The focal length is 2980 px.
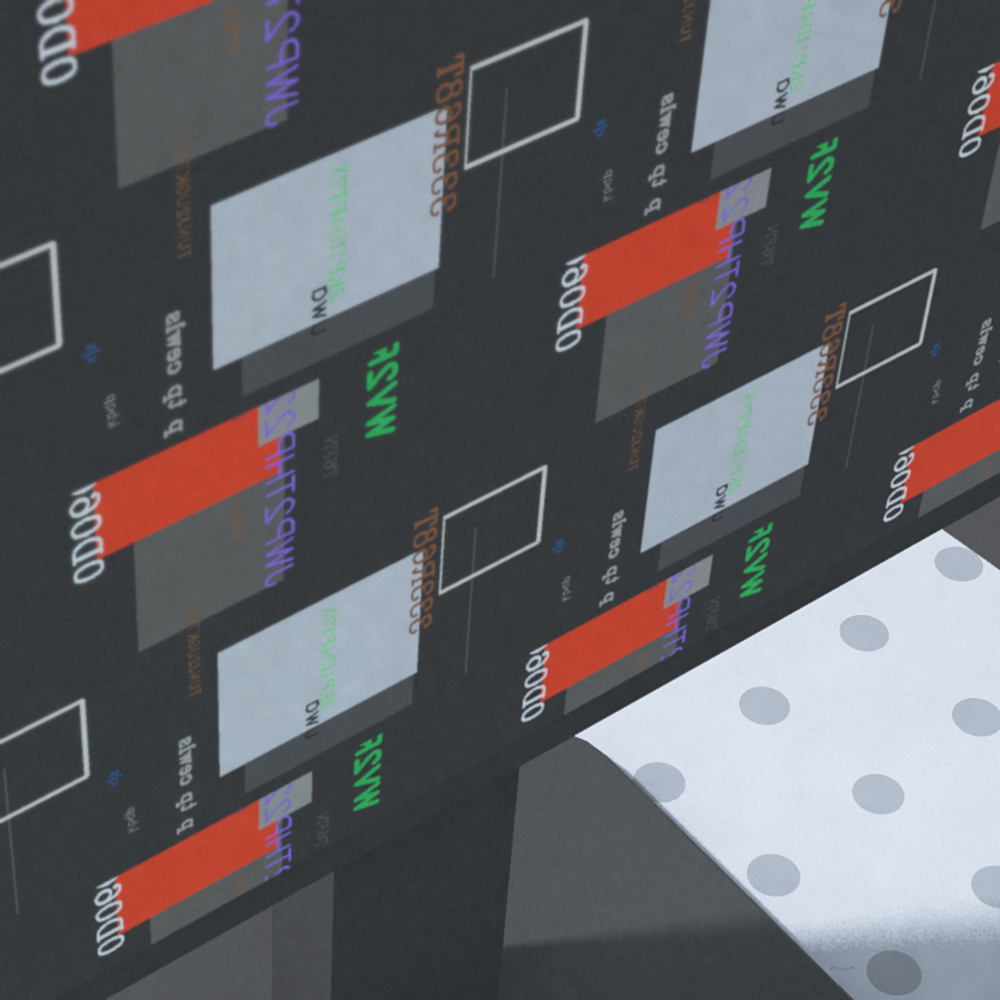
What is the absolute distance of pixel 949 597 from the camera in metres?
0.924

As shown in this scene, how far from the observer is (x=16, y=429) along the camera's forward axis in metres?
0.517

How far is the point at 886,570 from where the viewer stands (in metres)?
0.930

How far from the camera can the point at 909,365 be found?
70.2cm

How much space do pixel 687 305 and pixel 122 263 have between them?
0.157m

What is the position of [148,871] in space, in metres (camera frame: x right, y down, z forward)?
(-0.074, 0.078, 0.626)

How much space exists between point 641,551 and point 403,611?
71 millimetres

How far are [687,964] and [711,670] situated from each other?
118mm

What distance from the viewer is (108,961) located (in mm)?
637

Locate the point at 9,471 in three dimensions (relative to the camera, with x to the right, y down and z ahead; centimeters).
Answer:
(-8.6, -0.5, 52.3)

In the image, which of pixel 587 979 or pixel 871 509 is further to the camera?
pixel 587 979

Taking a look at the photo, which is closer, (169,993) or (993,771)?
(169,993)

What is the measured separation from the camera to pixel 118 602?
22.22 inches

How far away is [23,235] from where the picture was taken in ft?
1.607

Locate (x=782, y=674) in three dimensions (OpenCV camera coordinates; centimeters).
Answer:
(8.5, 5.2, 89.7)

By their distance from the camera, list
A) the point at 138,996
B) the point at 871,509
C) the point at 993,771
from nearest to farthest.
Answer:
the point at 871,509
the point at 138,996
the point at 993,771

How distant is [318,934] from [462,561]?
0.430 ft

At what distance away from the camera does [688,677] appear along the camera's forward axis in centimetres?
89.4

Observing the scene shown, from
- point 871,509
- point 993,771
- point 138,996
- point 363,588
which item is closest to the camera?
point 363,588

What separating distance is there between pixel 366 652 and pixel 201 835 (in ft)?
0.172

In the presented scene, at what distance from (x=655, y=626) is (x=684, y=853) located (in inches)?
5.95

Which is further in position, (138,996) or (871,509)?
(138,996)

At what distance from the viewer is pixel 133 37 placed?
47.9cm
